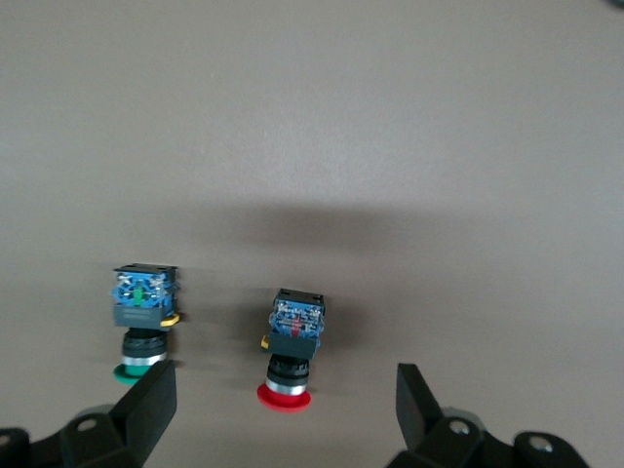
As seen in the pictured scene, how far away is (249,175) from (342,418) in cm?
19.6

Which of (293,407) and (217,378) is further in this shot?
(217,378)

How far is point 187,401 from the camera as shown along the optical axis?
28.8cm

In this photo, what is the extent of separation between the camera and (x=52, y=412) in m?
0.29

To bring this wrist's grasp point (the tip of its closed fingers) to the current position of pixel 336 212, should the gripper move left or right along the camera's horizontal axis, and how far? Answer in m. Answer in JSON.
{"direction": "right", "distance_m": 0.027}

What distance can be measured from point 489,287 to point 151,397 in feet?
0.77

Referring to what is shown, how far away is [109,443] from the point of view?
0.10 meters

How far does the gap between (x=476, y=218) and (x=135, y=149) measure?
24.5 cm

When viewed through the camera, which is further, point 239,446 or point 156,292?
point 239,446

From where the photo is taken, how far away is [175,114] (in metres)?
0.26

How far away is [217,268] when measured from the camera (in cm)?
27.4

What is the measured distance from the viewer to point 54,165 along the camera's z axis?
0.872 feet

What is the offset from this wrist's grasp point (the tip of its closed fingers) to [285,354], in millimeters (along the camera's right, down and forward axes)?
(-8, 18, 84)

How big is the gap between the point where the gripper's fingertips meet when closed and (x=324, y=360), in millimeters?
124

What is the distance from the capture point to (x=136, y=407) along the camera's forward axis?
0.11 meters

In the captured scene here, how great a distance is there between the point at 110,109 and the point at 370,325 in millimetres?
239

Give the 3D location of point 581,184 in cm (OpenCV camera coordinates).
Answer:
(18.7, -3.6, 26.1)

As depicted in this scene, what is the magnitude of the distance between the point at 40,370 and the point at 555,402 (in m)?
0.39

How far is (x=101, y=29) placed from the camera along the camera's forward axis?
0.832ft

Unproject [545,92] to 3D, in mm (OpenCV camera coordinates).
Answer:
(157, -97, 254)

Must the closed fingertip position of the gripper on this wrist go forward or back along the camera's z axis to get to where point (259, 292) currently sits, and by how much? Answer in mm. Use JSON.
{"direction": "forward", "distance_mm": 112}

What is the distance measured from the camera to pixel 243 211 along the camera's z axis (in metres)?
0.27

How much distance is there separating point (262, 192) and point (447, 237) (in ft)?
0.44

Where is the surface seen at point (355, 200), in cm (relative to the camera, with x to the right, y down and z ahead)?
(2.9, -2.5, 26.6)

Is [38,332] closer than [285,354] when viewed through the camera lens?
No
